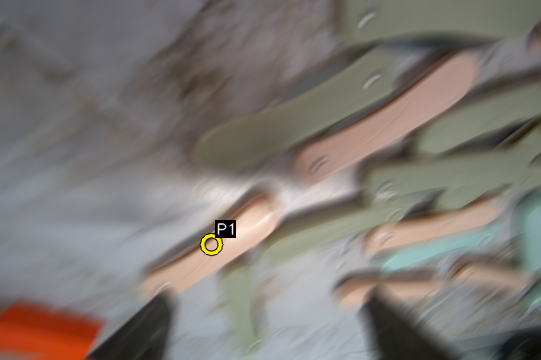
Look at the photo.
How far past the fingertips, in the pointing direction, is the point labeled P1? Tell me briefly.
Something like 0.028 metres.

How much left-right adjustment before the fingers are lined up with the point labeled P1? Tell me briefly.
Something like 0.033 metres to the left.

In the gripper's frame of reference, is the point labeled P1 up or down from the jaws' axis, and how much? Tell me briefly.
0.006 metres up in the wrist view.

